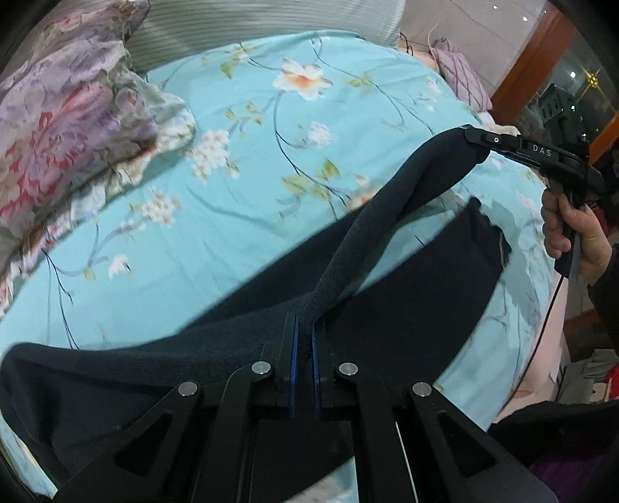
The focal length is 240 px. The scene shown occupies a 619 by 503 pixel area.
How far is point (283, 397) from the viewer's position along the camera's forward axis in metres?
0.07

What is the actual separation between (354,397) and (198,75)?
40.4cm

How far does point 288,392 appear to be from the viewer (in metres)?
0.07

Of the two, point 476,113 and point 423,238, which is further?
point 476,113

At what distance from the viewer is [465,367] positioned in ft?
0.65

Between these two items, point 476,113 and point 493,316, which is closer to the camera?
point 493,316

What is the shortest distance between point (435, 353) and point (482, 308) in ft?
0.30

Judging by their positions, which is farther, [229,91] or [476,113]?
[476,113]

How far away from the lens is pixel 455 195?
28.1 centimetres

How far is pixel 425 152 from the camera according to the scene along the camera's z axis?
17.0 cm

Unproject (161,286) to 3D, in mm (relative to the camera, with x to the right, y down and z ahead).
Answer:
(-133, 25, 193)

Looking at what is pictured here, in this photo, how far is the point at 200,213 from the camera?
0.23 m

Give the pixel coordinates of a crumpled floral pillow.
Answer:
[66,128]

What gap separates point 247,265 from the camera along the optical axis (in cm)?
21.6

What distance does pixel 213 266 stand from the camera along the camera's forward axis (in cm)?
21.2

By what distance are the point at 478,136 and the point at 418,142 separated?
128 millimetres

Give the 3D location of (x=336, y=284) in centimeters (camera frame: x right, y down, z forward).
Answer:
(1.9, 1.4, 14.0)

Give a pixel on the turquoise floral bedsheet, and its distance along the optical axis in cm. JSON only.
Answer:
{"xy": [232, 201], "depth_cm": 23.5}

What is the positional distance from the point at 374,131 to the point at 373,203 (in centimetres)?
19.9
